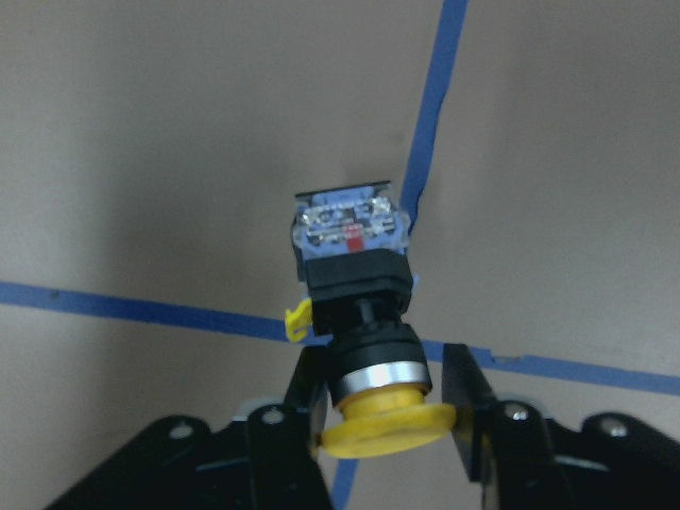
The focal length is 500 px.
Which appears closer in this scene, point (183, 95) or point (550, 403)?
point (183, 95)

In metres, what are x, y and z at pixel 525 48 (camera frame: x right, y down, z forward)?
(0.073, -0.084, 0.204)

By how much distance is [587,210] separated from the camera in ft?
0.72

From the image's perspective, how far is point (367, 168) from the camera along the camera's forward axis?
0.681 ft

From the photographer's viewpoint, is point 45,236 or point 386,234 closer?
point 386,234

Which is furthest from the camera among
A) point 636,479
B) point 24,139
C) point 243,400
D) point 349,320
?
point 243,400

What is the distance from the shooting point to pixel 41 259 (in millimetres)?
204

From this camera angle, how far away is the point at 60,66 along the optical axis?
190mm

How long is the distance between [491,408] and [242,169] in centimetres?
13.6

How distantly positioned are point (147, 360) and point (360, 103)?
143 mm

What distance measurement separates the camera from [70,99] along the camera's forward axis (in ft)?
0.63

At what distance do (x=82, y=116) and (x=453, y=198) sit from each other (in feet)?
0.50

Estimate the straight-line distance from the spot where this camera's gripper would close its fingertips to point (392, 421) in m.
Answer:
0.03

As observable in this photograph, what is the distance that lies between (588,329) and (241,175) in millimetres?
172

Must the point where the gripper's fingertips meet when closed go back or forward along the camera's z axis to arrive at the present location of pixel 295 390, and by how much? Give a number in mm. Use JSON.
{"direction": "back", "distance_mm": 32}

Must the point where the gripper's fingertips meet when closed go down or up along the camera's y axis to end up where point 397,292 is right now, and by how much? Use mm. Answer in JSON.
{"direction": "up", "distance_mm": 27}

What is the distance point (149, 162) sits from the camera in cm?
20.0

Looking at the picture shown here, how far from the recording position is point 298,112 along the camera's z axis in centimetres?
20.1

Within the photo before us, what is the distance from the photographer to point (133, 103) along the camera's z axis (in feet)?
0.64

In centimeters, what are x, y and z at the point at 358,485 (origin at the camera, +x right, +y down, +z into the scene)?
(0.5, 11.2, 23.9)

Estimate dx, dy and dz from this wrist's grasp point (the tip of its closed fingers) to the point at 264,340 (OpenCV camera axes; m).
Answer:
(-0.049, 0.000, 0.060)

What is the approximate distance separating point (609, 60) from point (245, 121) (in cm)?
15.3

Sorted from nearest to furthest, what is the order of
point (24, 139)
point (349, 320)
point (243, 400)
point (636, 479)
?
point (636, 479) → point (349, 320) → point (24, 139) → point (243, 400)

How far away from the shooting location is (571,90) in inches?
8.22

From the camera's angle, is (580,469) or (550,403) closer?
(580,469)

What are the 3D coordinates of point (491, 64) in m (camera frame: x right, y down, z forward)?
(0.059, -0.078, 0.204)

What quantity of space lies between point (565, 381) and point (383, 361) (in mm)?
143
